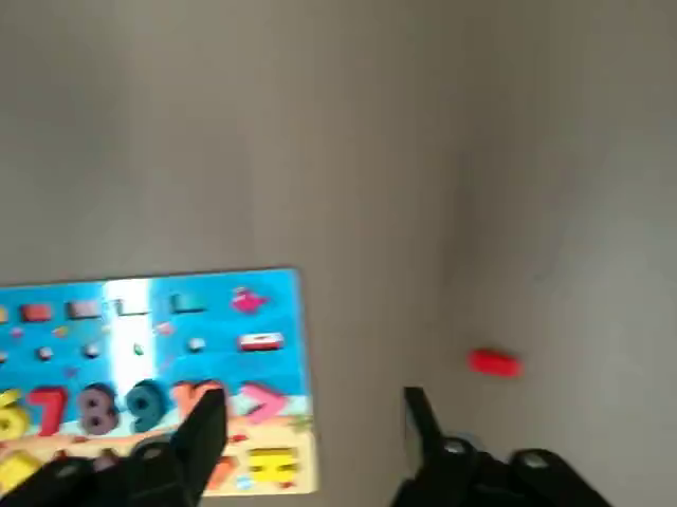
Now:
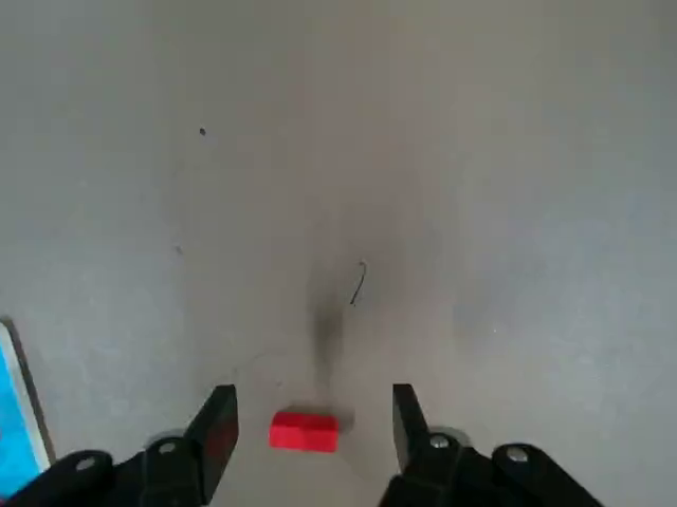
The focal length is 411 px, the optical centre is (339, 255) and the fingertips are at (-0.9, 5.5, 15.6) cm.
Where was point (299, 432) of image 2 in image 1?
[491, 361]
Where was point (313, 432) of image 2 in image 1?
[500, 362]
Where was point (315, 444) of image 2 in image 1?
[504, 370]
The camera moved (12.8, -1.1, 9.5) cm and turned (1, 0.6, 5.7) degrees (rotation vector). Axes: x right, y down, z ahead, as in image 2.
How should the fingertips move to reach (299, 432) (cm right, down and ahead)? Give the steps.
Same point in image 1: (491, 361)
Lens distortion: small
Corrected for the turn = (491, 361) rotated by (-1, -0.6, -5.7) degrees = (497, 353)
Shift in x = 497 - 299 = 198 px
Pixels from centre = 497 - 339 = 158 px
Depth = (focal length * move right - pixels from centre * move ahead) / shift = (411 * 12.8 - 158 * 9.5) / 198 = (5260.8 - 1501) / 198 = 3759.8 / 198 = 19.0 cm
Right of the camera = (x - centre x) * depth / focal length = (299 - 339) * 19.0 / 411 = -1.8 cm
Down from the camera = (y - centre y) * depth / focal length = (432 - 255) * 19.0 / 411 = 8.2 cm
From the fingertips = (right, down, depth) - fingertips = (-1.8, 8.2, 19.0) - (-0.9, 5.5, 15.6) = (-0.9, 2.7, 3.4) cm
Between the fingers? no
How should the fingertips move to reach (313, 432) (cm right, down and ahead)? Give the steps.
Same point in image 1: (500, 362)
Lens distortion: small
Corrected for the turn = (500, 362) rotated by (-1, -0.6, -5.7) degrees = (506, 353)
Shift in x = 506 - 313 = 193 px
Pixels from centre = 506 - 339 = 167 px
Depth = (focal length * move right - pixels from centre * move ahead) / shift = (411 * 12.8 - 167 * 9.5) / 193 = (5260.8 - 1586.5) / 193 = 3674.3 / 193 = 19.0 cm
Right of the camera = (x - centre x) * depth / focal length = (313 - 339) * 19.0 / 411 = -1.2 cm
Down from the camera = (y - centre y) * depth / focal length = (432 - 255) * 19.0 / 411 = 8.2 cm
From the fingertips = (right, down, depth) - fingertips = (-1.2, 8.2, 19.0) - (-0.9, 5.5, 15.6) = (-0.3, 2.7, 3.4) cm
Between the fingers? no
